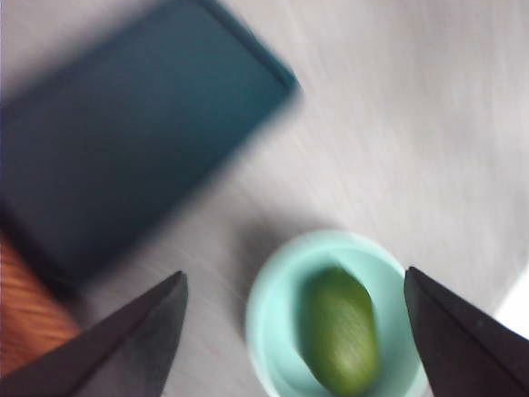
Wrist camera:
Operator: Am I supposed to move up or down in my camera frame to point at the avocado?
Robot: Down.
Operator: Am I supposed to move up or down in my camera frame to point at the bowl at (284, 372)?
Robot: Down.
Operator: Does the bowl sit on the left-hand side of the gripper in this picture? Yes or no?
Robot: Yes.
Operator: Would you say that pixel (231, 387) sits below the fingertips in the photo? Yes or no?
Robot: Yes.
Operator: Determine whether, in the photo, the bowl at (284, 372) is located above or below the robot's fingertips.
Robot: Below.
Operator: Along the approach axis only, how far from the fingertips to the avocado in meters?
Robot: 0.11 m.
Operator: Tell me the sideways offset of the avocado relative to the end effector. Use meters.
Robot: Right by 0.03 m.
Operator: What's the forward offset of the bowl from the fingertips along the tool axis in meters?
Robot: 0.13 m.
